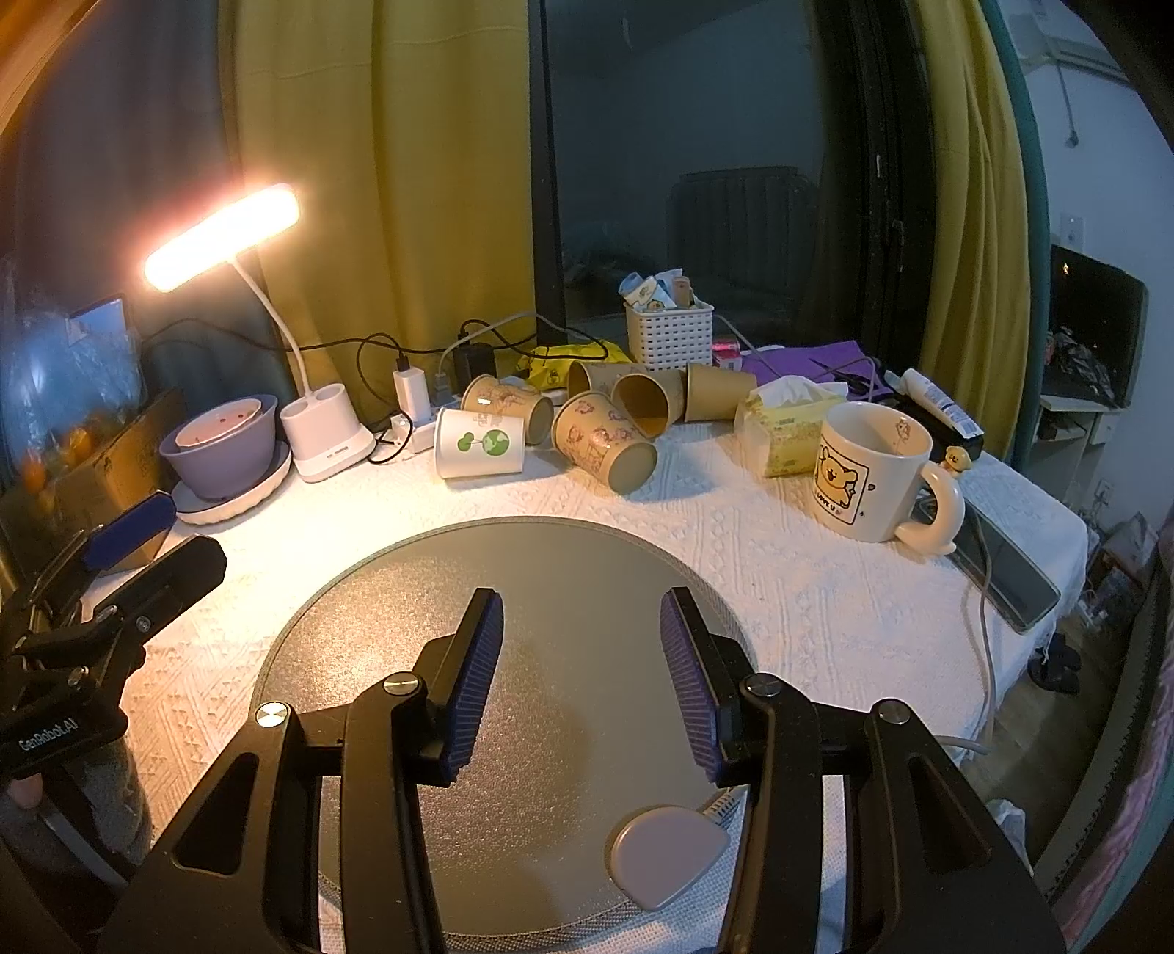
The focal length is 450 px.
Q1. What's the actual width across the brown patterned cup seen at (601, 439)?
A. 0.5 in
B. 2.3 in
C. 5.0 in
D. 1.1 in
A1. B.

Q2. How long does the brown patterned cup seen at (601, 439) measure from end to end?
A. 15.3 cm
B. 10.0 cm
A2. B.

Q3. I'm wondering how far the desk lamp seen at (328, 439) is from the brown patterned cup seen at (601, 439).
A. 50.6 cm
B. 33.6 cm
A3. B.

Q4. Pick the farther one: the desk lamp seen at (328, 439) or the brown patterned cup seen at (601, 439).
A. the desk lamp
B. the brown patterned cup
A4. A.

